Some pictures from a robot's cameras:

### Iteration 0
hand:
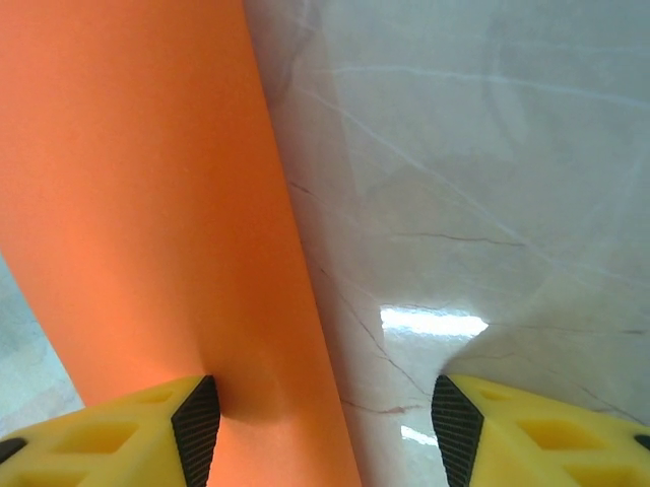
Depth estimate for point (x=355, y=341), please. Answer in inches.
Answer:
3.9 inches
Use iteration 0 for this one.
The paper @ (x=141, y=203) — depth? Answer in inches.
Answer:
3.4 inches

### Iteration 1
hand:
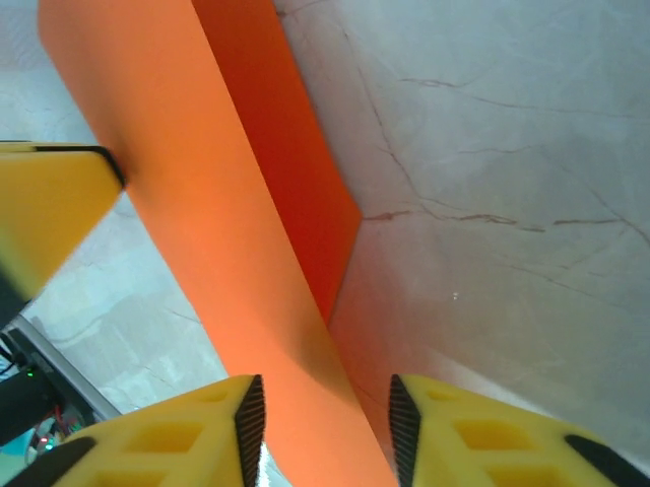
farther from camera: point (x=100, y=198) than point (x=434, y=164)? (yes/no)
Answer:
yes
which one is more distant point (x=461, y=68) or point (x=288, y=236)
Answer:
point (x=288, y=236)
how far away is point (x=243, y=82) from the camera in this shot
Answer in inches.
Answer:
3.6 inches

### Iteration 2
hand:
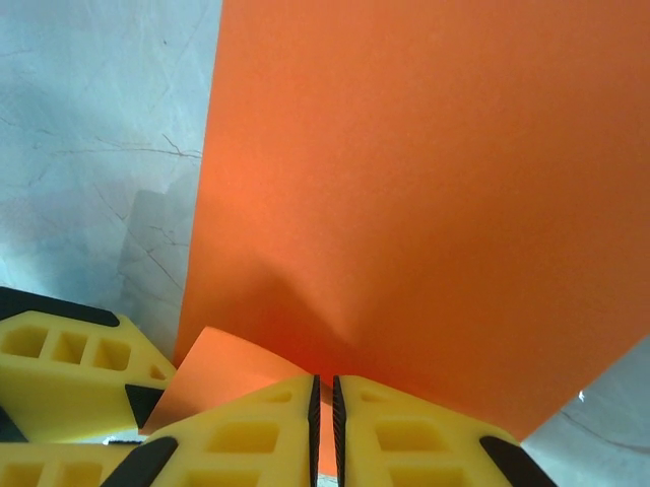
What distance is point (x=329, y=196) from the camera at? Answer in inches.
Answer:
3.5 inches
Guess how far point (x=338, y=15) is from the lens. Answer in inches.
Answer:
3.1 inches
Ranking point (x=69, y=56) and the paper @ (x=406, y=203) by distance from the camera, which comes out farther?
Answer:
point (x=69, y=56)

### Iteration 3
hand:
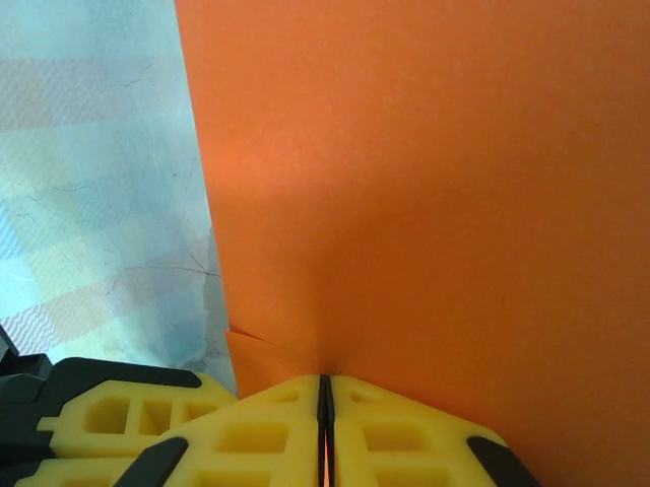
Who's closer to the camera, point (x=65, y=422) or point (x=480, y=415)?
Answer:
point (x=480, y=415)
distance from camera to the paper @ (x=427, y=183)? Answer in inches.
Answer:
2.3 inches
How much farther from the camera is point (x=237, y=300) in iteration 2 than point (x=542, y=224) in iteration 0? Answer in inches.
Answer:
1.8 inches
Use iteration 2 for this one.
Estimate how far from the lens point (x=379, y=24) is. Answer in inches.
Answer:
2.9 inches
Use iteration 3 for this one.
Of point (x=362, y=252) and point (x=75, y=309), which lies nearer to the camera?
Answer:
point (x=362, y=252)
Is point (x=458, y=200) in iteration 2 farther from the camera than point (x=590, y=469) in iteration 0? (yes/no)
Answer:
yes
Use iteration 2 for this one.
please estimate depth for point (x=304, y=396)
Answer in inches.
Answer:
3.0 inches
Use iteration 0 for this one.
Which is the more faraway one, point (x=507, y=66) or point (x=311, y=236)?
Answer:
point (x=311, y=236)
